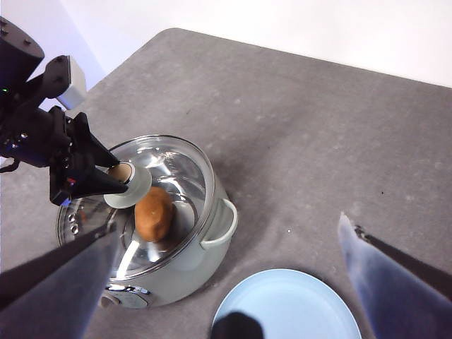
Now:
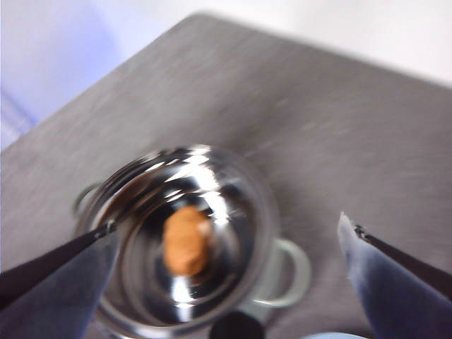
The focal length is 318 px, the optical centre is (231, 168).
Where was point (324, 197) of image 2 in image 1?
[272, 173]
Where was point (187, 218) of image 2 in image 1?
[152, 195]
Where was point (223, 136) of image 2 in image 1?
[188, 133]
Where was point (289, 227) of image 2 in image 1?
[244, 200]
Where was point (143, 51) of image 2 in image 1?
[119, 68]
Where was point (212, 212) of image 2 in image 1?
[177, 193]
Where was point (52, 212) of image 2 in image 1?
[45, 210]
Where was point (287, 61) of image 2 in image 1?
[242, 65]
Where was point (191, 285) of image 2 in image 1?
[161, 251]
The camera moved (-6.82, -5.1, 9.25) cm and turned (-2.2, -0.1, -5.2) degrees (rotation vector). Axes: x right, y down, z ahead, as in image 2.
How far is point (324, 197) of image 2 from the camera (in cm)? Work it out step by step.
Same point in image 1: (272, 173)
Lens distortion: small
Without the rotation = (272, 173) rotated by (2.2, 0.1, 5.2) degrees = (272, 165)
Parallax in x = 272 - 324 = -52 px
Pixels from centre = 272 - 231 = 41 px
Depth = (focal length * move right - pixels from centre * move ahead) / parallax = (318 * (-6.82) - 41 * 9.25) / (-52) = (-2168.76 - 379.25) / (-52) = -2548.01 / (-52) = 49.0 cm
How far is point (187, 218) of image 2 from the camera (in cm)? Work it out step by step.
Same point in image 1: (152, 195)
Lens distortion: small
Without the rotation = (152, 195) rotated by (2.2, 0.1, 5.2) degrees = (151, 176)
Parallax in y = 176 - 218 = -42 px
Pixels from centre = 176 - 168 = 8 px
Depth = (focal length * move down - pixels from centre * move ahead) / parallax = (318 * (-5.1) - 8 * 9.25) / (-42) = (-1621.8 - 74) / (-42) = -1695.8 / (-42) = 40.4 cm
